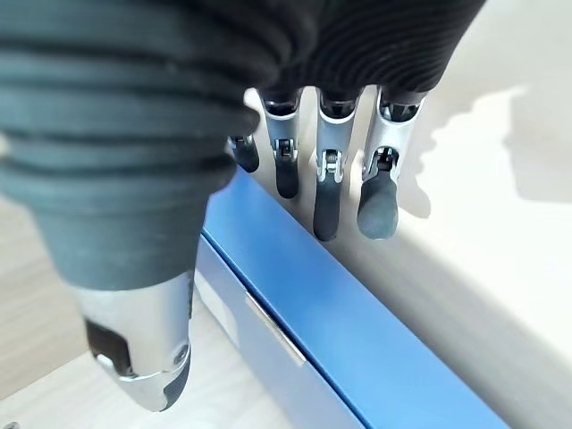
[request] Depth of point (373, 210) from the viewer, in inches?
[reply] It's roughly 5 in from the lens.
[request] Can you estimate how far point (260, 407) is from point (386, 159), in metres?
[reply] Around 0.30 m.
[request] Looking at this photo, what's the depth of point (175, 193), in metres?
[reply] Looks like 0.05 m.
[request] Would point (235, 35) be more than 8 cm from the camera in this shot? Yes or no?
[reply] No
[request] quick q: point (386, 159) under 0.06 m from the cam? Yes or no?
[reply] No
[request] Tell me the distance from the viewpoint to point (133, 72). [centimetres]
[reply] 4 cm.
